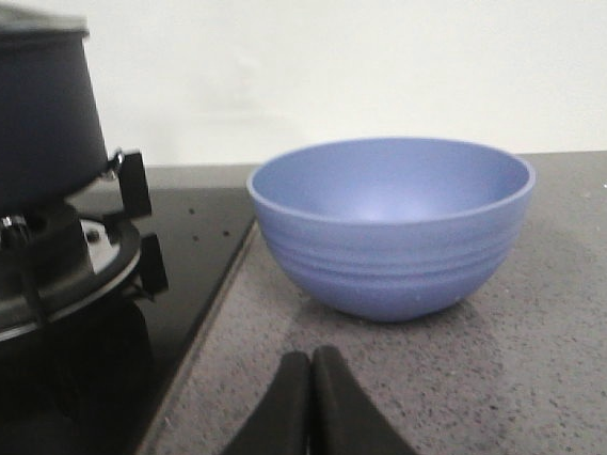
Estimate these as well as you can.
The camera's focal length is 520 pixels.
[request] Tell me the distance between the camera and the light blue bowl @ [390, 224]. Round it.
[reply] 22 centimeters
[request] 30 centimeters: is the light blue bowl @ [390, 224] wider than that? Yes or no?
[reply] no
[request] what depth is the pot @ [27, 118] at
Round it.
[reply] 27 centimeters
